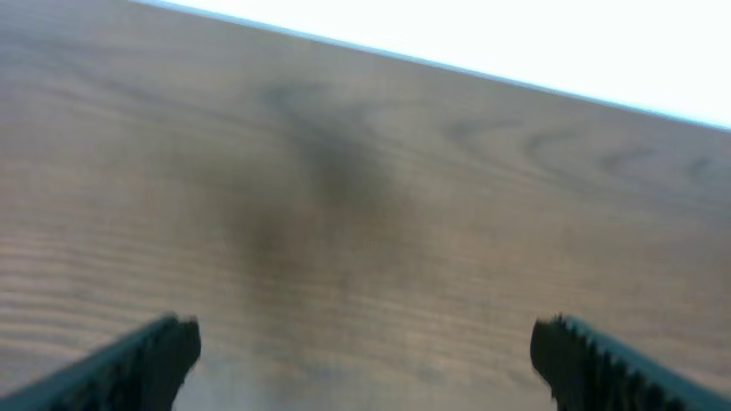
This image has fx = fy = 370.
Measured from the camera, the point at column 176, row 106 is 336 mm away.
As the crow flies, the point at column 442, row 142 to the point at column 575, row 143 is 173 mm.
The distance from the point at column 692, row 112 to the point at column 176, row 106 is 647 mm.
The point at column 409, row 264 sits 329 mm from the camera.
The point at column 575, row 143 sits 437 mm from the camera.
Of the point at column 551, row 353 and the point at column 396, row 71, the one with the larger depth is the point at column 396, row 71.
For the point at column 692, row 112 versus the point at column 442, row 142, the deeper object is the point at column 692, row 112.
